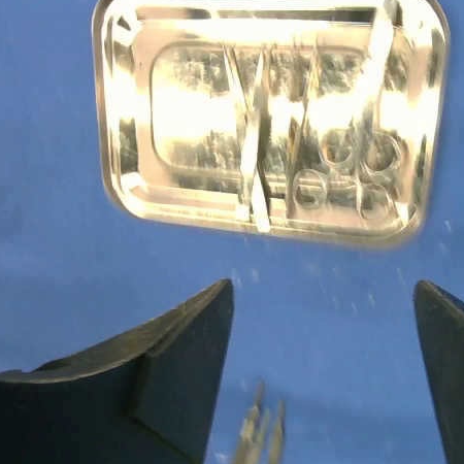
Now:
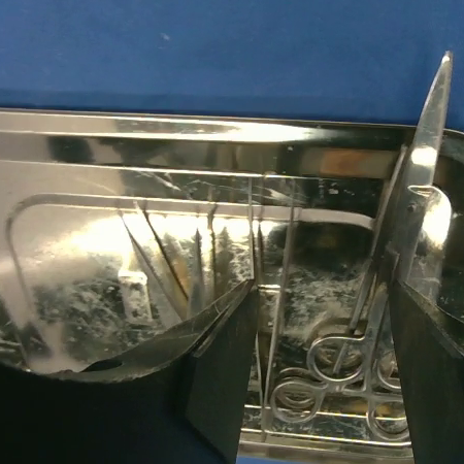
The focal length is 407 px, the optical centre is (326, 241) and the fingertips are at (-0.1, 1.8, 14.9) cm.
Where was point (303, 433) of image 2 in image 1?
[312, 220]
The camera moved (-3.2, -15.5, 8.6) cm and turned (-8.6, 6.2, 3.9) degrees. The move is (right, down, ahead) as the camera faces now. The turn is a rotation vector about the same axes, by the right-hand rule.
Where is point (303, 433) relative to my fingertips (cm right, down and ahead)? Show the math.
Same point in image 1: (312, 220)
Lens distortion: small
Without the rotation = (312, 220) rotated by (8.6, -6.2, -3.9) degrees = (263, 160)
Shift in y = 160 - 433 = -273 px
Pixels from centre = 160 - 241 = -81 px
Depth = (focal length × move down - pixels from centre × move ahead) / shift = (407 × (-15.5) - (-81) × 8.6) / (-273) = (-6308.5 - (-696.6)) / (-273) = -5611.9 / (-273) = 20.6 cm
Right of the camera = (x - centre x) × depth / focal length = (303 - 326) × 20.6 / 407 = -1.2 cm
Down from the camera = (y - centre y) × depth / focal length = (433 - 241) × 20.6 / 407 = 9.7 cm
Offset = (right, down, depth) - fingertips = (-1.2, 9.7, 20.6) - (-0.1, 1.8, 14.9) = (-1.1, 7.9, 5.7) cm
Would the fingertips close on that exact spot? no
